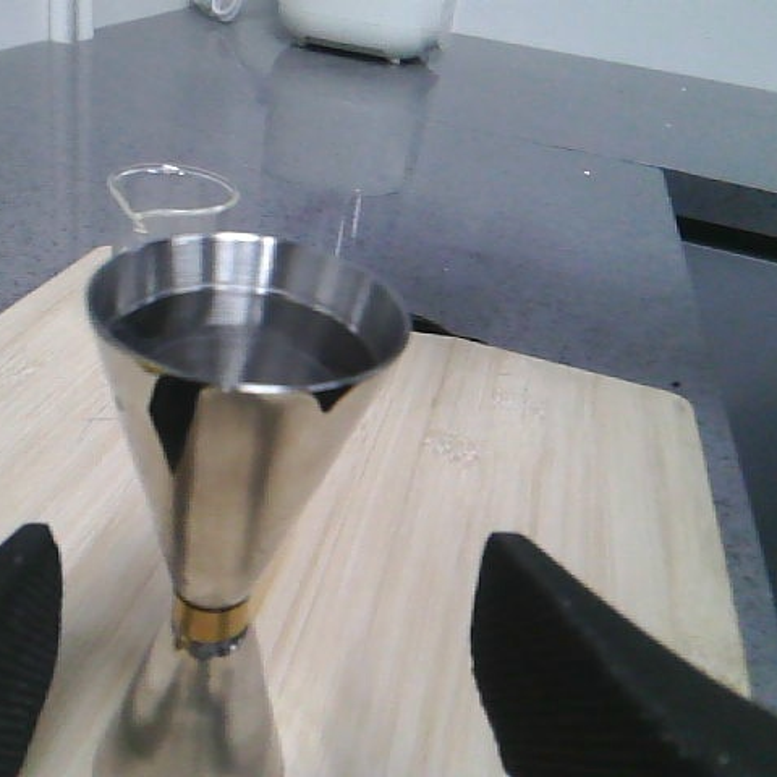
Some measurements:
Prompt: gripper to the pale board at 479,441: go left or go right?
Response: right

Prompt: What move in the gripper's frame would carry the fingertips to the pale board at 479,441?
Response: 7.9cm to the right, 6.2cm down, 16.9cm forward

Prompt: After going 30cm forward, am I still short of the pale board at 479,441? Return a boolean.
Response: false

